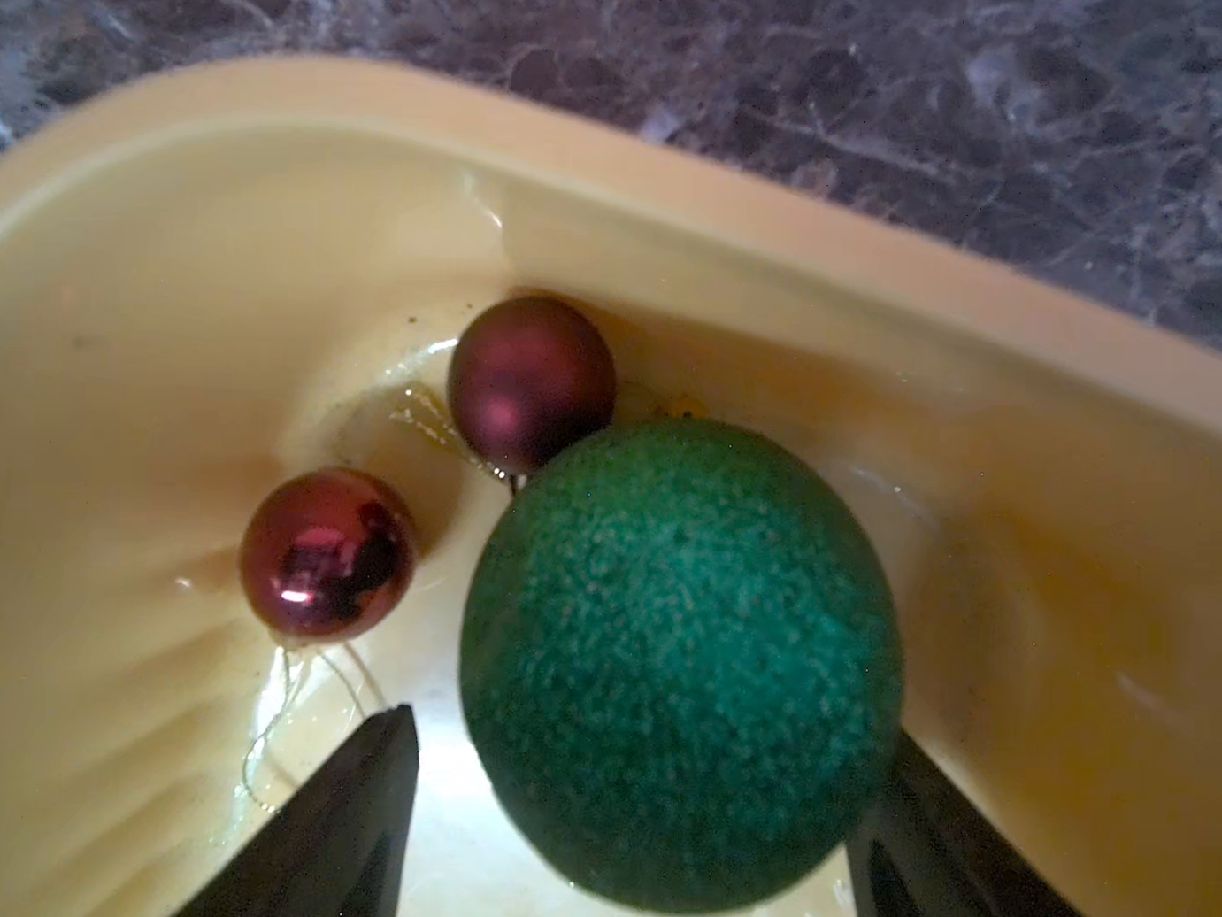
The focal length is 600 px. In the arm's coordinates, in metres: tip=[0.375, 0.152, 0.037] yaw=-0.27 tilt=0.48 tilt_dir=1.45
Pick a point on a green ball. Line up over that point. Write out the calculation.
Green ball: pixel (684, 651)
Going straight down, the gripper lands at: (623, 745)
Gap right in the picture ≈ 0.009 m
Gap up in the picture ≈ 0.024 m
Picture right, in the arm's axes = (cos(yaw), sin(yaw)) = (cos(-0.27), sin(-0.27)) = (0.964, -0.267)
Picture up, in the arm's axes = (-sin(yaw), cos(yaw)) = (0.267, 0.964)
Move = gap right × picture right + gap up × picture up = 0.009 × (0.964, -0.267) + 0.024 × (0.267, 0.964) = (0.015, 0.021) m
Goal = tip + move = (0.375, 0.152) + (0.015, 0.021) = (0.390, 0.173) m
Distance to move = √(0.015² + 0.021²) = 0.026 m
Already lined up (within 0.02 m)? 0.026 ≥ 0.02, so no
